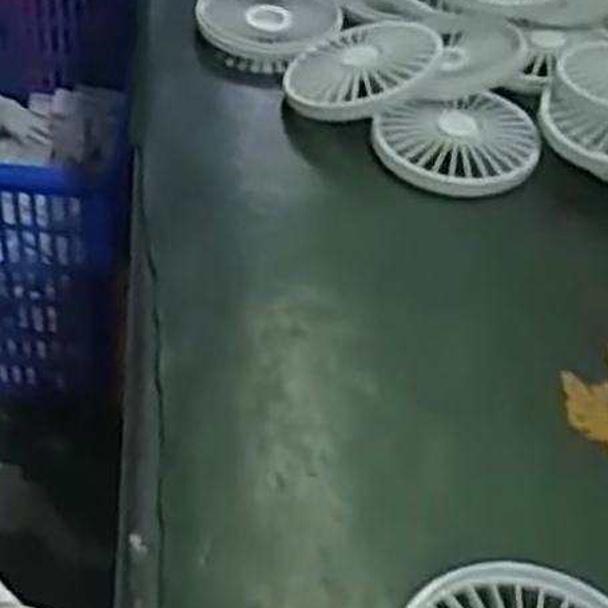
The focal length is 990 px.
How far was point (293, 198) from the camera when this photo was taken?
525mm

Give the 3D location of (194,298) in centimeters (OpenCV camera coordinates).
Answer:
(-5.3, -0.3, 47.5)

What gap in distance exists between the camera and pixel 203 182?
0.533 meters

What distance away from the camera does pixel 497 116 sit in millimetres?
568

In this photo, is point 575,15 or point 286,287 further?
point 575,15

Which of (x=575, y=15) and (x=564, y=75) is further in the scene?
(x=575, y=15)

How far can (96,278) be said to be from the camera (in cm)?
111.1

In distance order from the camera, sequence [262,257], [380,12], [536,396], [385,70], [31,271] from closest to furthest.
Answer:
1. [536,396]
2. [262,257]
3. [385,70]
4. [380,12]
5. [31,271]

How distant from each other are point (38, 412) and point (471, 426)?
943 millimetres

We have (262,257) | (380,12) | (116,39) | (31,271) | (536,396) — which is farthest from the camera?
(116,39)

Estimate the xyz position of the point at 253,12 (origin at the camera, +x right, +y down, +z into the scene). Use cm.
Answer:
(-3.3, -18.2, 62.3)

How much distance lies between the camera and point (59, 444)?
3.873 feet

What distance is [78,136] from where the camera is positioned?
52.93 inches

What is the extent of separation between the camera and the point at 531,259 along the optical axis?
1.690 feet

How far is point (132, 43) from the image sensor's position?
4.392 ft

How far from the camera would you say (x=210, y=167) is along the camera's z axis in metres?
0.537

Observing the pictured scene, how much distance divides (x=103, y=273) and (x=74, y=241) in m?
0.050

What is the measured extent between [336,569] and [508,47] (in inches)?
13.73

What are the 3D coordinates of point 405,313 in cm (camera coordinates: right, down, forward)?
(4.7, 0.4, 47.7)

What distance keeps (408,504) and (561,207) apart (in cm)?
21.3

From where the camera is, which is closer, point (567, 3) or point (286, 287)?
point (286, 287)

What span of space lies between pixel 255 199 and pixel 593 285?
173 millimetres

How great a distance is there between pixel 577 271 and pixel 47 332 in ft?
2.631
